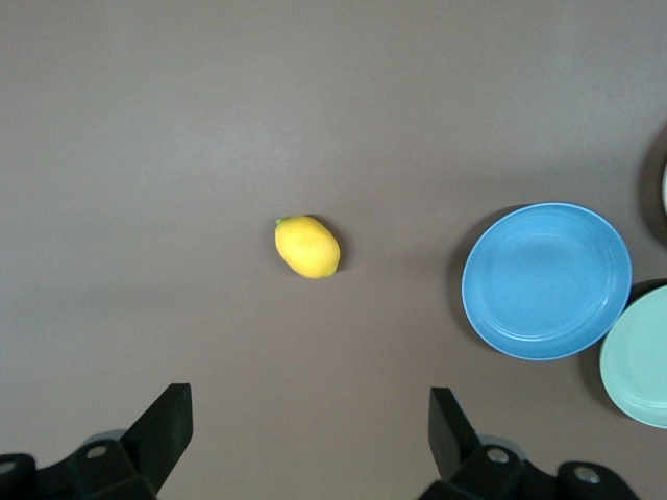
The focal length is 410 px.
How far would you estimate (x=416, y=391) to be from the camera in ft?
1.81

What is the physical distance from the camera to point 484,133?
47.3 cm

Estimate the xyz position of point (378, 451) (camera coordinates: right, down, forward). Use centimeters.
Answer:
(6.0, 28.2, 57.6)

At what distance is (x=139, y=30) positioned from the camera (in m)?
0.48

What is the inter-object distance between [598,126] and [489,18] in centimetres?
17.6

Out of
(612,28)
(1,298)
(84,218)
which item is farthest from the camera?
(1,298)

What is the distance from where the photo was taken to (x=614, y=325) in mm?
486

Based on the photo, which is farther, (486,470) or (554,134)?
(554,134)

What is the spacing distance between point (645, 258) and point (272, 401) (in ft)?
1.70

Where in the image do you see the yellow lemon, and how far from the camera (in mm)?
[309,247], 462 mm

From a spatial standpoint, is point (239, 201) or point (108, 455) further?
point (239, 201)

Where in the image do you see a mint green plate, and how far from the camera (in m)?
(642,359), 0.503 m

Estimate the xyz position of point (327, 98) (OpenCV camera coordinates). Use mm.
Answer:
(-11, -186, 479)

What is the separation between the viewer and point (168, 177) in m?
0.52

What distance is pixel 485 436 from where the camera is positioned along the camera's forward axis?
54.6 cm

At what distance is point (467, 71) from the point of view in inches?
18.12

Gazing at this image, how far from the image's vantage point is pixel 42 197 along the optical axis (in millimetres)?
534

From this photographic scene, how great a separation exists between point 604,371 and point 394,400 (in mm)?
268

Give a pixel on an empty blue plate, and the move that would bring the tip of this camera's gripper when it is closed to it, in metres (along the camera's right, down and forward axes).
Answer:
(546, 282), offset (0.270, -0.027, 0.333)

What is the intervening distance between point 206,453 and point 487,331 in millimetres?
443
